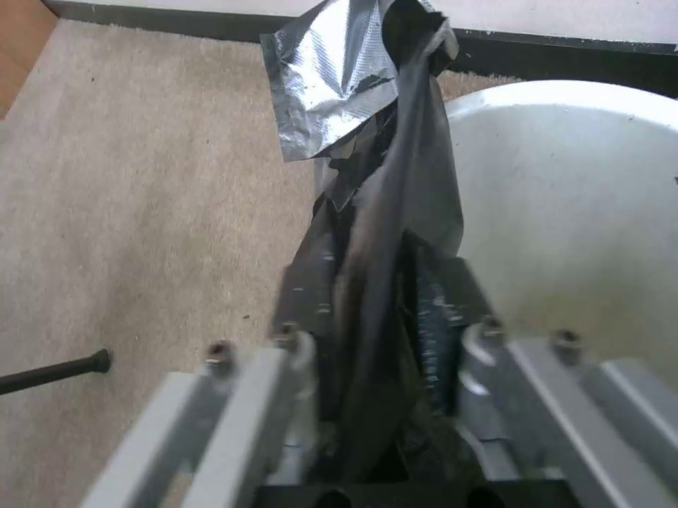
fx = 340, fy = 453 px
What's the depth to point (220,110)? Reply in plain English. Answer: Point (220,110) sits 707 mm from the camera.
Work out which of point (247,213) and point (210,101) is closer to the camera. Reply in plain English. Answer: Weighing point (247,213) against point (210,101) for camera distance, the nearer is point (247,213).
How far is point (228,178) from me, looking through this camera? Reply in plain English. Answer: Point (228,178) appears at a camera distance of 646 mm.
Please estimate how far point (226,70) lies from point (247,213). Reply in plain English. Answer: The real-world distance between point (226,70) and point (247,213) is approximately 291 mm.
